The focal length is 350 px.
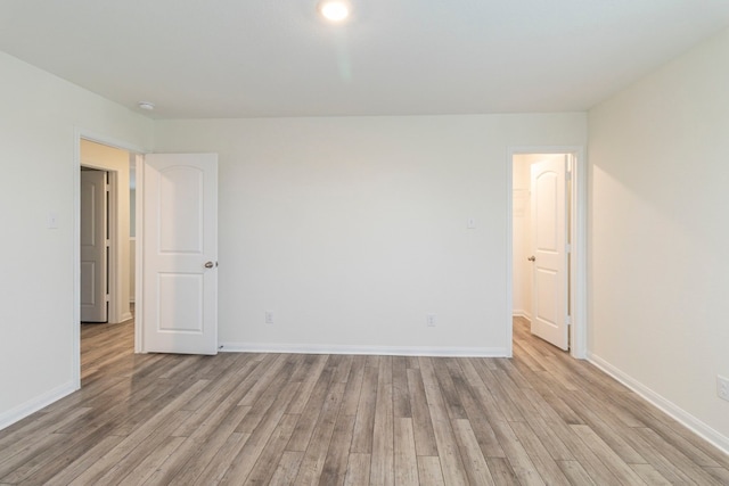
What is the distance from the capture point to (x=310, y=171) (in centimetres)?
361

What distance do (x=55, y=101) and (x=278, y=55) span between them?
1.76 metres

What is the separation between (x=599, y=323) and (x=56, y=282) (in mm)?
4562

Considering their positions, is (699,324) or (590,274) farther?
(590,274)

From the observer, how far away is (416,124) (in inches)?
139

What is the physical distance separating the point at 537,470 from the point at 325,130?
3.22m

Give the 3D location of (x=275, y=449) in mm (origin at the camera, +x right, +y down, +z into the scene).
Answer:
(-512, 1180, 2002)

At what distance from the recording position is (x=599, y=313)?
3250 mm

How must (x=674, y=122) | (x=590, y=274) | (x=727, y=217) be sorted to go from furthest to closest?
(x=590, y=274), (x=674, y=122), (x=727, y=217)

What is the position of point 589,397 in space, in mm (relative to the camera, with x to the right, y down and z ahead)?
(1704, 1173, 2648)

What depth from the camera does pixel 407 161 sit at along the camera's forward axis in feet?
11.7

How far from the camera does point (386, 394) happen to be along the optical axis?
268 cm

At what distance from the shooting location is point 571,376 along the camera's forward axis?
3043 mm

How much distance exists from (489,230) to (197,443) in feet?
9.74

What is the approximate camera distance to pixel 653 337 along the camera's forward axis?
2592 mm

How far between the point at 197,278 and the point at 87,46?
6.86 feet

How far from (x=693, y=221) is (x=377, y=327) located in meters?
2.59

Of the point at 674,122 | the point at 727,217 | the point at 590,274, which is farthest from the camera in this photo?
the point at 590,274

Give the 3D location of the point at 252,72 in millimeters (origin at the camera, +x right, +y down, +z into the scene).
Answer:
(-825, -1256, 2570)

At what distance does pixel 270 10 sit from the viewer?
1.86m

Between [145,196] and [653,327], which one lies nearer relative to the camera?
[653,327]

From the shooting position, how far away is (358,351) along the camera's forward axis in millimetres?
3580
